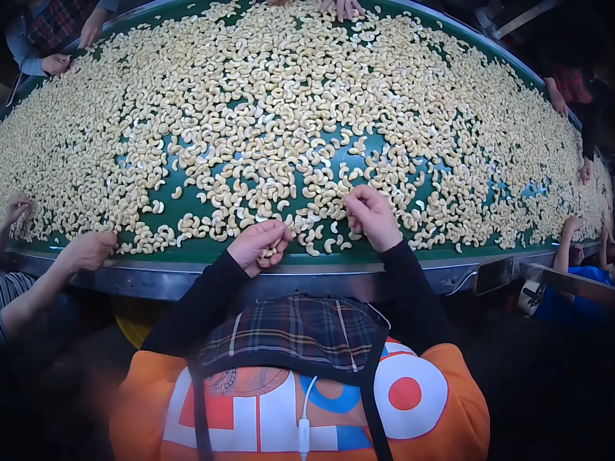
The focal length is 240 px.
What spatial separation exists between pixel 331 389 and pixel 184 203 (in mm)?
379

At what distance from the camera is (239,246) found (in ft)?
1.11

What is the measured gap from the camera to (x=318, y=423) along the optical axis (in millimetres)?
141

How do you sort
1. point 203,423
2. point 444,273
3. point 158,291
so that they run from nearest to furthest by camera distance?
point 203,423 → point 158,291 → point 444,273

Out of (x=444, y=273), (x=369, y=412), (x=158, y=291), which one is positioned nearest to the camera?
(x=369, y=412)

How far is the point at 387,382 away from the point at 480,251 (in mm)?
459

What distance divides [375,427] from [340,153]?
41.2cm

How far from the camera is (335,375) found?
18.5cm

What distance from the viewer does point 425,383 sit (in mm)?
170

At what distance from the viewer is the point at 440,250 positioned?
1.499 feet

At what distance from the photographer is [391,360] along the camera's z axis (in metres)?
0.20

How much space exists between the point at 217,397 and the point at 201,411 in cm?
2.0

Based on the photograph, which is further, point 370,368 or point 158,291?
point 158,291

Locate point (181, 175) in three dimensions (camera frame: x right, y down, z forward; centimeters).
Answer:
(-23.4, -10.3, 38.9)

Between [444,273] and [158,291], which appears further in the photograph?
[444,273]

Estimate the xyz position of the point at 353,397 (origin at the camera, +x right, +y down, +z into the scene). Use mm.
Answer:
(45, 153, 175)

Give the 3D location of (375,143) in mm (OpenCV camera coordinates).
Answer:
(133, -168, 424)

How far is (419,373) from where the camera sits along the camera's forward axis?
17.9 centimetres

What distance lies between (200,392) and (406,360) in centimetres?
19.3

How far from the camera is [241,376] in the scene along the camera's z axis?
0.548ft

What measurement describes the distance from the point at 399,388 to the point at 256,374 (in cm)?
13.0

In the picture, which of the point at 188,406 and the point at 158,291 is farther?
the point at 158,291

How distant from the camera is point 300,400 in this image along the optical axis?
0.16 meters
